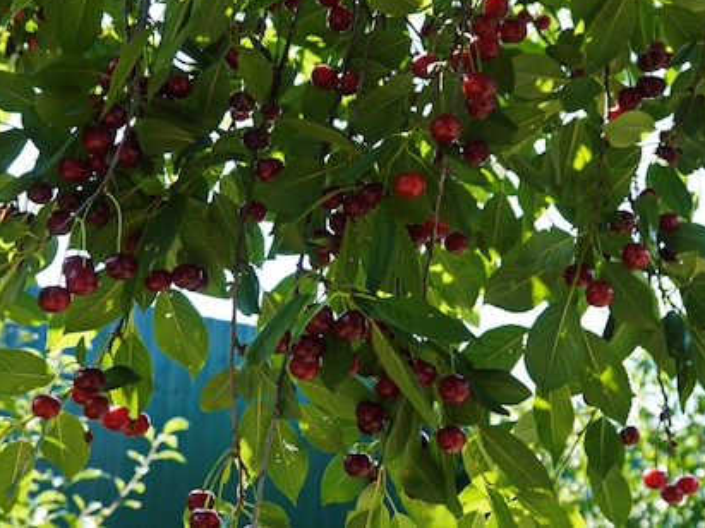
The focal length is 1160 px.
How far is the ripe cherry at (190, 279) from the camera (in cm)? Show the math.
Edge pixels: (171, 277), (208, 277)
Actual span ≈ 3.4 cm
Span in the image = 208 - 171 = 37 px
Distance = focal length · actual span / span in the image = 1160 · 3.4 / 37 = 106.6 cm
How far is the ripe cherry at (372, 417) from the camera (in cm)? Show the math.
Edge pixels: (370, 400), (370, 436)
Actual span ≈ 3.1 cm
Span in the image = 436 - 400 = 36 px
Distance = focal length · actual span / span in the image = 1160 · 3.1 / 36 = 99.9 cm
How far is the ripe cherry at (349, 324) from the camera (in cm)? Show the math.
Edge pixels: (333, 327), (368, 327)
Actual span ≈ 2.9 cm
Span in the image = 368 - 333 = 35 px
Distance = focal length · actual span / span in the image = 1160 · 2.9 / 35 = 96.1 cm
